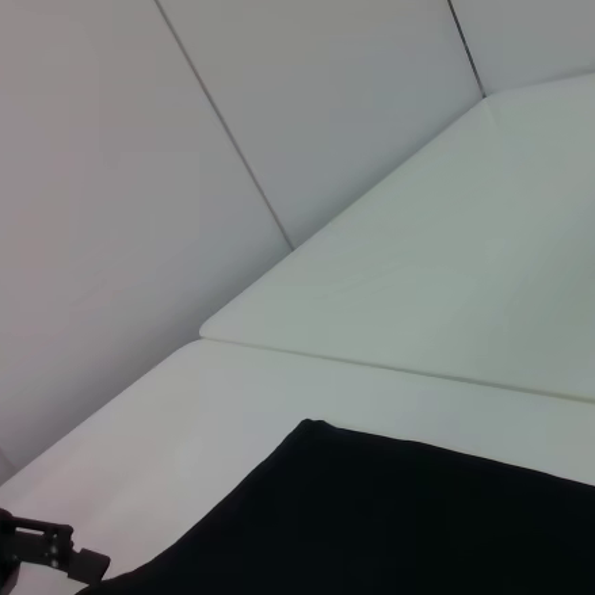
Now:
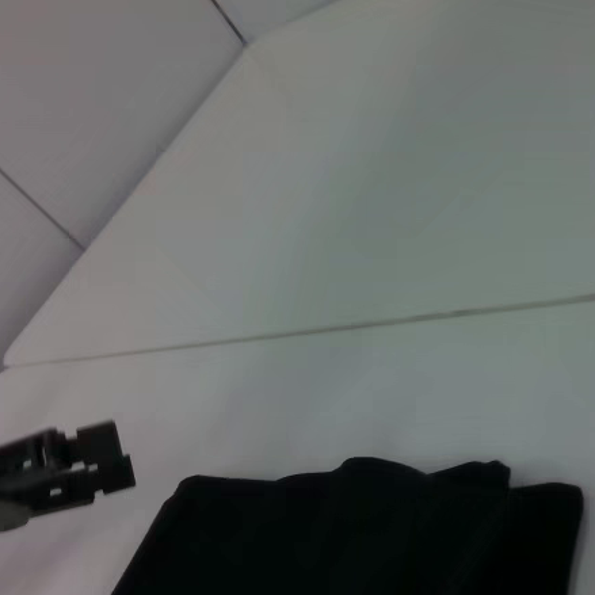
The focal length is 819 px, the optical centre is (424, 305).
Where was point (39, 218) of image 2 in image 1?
[264, 211]
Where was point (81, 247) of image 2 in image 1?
[291, 246]
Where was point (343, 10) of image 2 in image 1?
[591, 84]
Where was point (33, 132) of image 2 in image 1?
[281, 132]
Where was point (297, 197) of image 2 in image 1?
[516, 253]
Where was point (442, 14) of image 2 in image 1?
out of view
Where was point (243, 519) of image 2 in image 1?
[419, 557]
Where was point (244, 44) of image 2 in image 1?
[483, 95]
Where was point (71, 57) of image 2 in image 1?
[331, 73]
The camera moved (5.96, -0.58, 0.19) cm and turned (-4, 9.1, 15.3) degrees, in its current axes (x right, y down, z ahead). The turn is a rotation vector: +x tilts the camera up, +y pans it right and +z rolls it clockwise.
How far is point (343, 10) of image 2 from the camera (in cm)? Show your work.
Match in image 1: (591, 84)
Lens distortion: small
Corrected for the turn = (591, 84) rotated by (4, -9.1, -15.3) degrees = (390, 6)
Parallax in x = 390 - 343 = 47 px
Pixels from centre = 390 - 424 = -34 px
Depth = (focal length * move right - pixels from centre * move ahead) / parallax = (819 * 5.96 - (-34) * 0.19) / 47 = (4881.24 - (-6.46)) / 47 = 4887.7 / 47 = 104.0 cm
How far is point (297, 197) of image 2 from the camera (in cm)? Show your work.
Match in image 1: (516, 253)
Lens distortion: small
Corrected for the turn = (516, 253) rotated by (4, -9.1, -15.3) degrees = (363, 191)
Parallax in x = 363 - 297 = 66 px
Pixels from centre = 363 - 424 = -61 px
Depth = (focal length * move right - pixels from centre * move ahead) / parallax = (819 * 5.96 - (-61) * 0.19) / 66 = (4881.24 - (-11.59)) / 66 = 4892.83 / 66 = 74.1 cm
